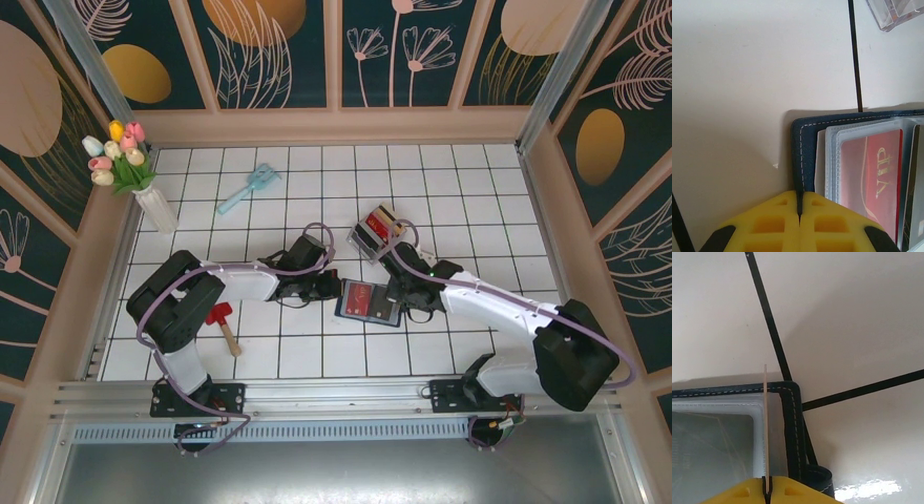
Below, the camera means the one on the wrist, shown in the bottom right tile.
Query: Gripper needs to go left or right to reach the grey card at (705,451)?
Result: Left.
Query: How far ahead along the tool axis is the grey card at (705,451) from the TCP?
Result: Approximately 3.9 cm.
